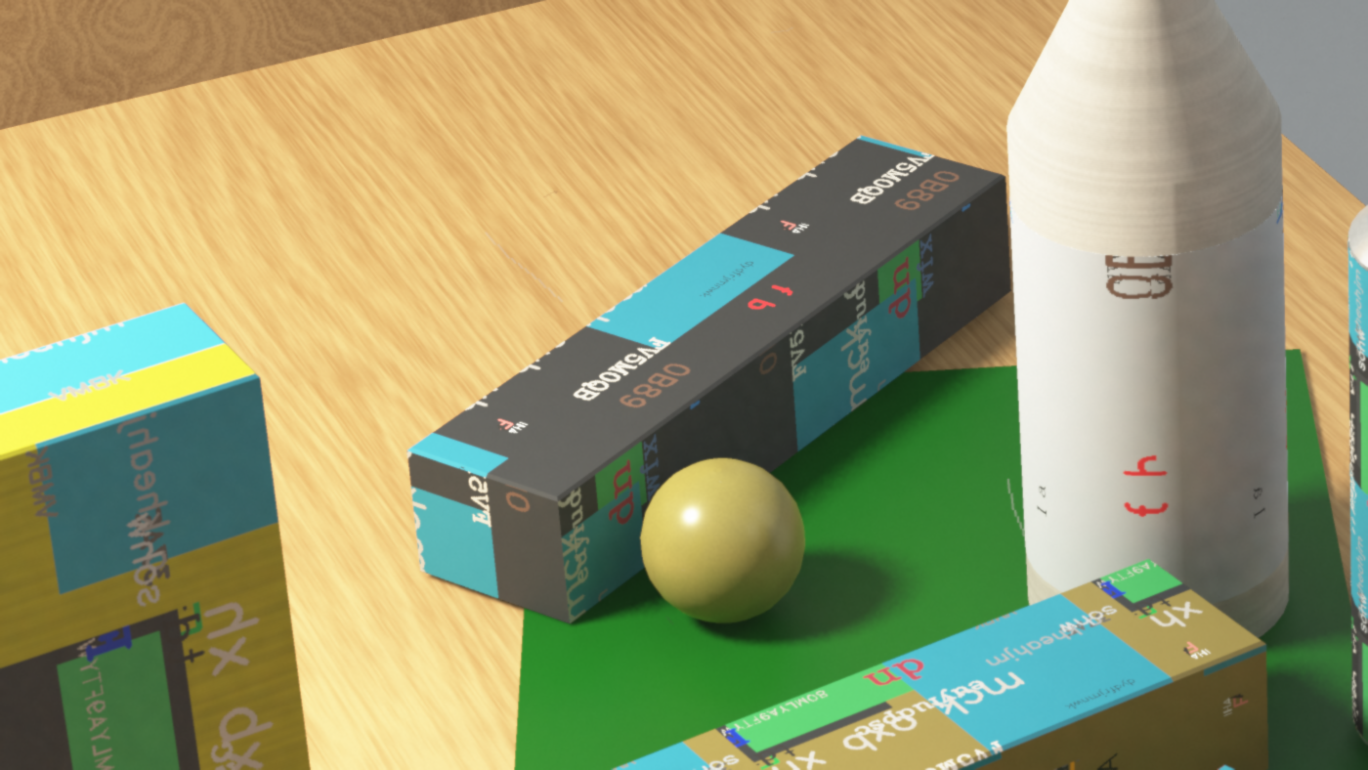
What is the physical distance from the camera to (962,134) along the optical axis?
1489mm

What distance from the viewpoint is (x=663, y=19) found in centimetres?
156.8

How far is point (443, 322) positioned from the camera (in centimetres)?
141.5

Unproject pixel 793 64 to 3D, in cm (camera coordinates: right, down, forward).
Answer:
(3.2, -9.4, 153.6)

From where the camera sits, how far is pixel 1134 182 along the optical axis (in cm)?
117.8

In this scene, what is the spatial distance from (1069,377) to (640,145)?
0.312 meters

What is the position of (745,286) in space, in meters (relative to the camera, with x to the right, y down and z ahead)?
(0.016, -0.025, 1.342)

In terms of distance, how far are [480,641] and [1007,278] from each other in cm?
20.7

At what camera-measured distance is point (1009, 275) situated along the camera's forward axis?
1401 millimetres

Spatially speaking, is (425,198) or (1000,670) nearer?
(1000,670)

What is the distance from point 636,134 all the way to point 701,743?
0.374 metres

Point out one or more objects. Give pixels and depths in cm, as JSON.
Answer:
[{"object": "ball", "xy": [722, 540], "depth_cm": 124.6}]

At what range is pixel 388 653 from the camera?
1273 millimetres

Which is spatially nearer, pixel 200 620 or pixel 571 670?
pixel 200 620

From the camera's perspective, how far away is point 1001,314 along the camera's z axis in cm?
139.7

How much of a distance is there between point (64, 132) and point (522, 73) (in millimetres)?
135

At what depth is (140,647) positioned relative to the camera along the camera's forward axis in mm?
1066

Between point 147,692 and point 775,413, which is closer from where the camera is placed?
point 147,692
